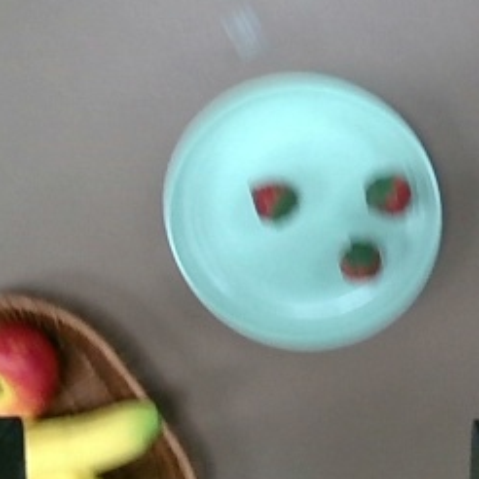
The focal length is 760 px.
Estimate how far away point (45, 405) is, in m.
0.567
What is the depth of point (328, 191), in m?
0.559
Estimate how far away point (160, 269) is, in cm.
58.5
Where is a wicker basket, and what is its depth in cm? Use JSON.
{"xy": [94, 374], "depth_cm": 59.7}
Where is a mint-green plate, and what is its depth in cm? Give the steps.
Location: (316, 133)
Edge pixels: (164, 212), (441, 212)
Span in pixels = 441 - 164 = 277 px
Physical span: about 20.0 cm
Distance from the camera = focal length * physical span / span in pixels = 760 * 20.0 / 277 = 54.9 cm
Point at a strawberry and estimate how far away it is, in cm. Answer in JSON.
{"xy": [390, 191], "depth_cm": 53.5}
